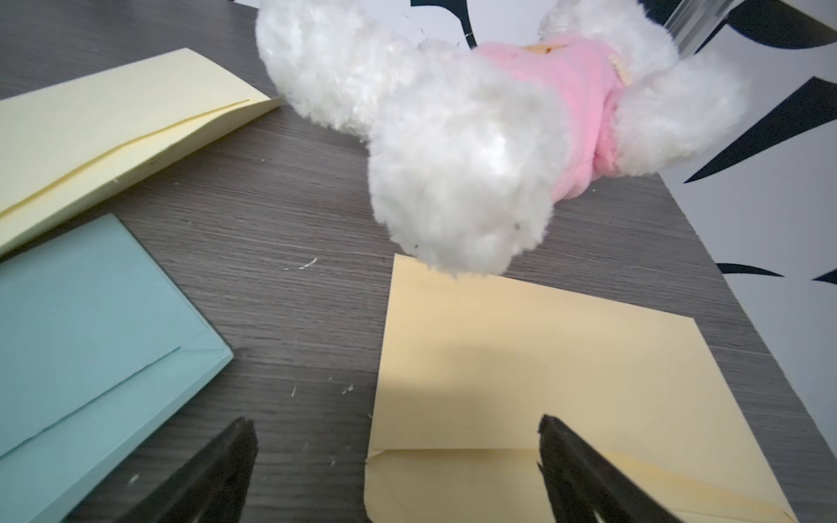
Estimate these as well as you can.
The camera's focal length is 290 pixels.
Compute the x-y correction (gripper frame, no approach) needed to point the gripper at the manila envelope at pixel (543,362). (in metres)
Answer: 0.077 metres right; 0.030 metres down
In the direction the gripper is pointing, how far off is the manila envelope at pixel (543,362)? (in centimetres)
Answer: 6.0 centimetres
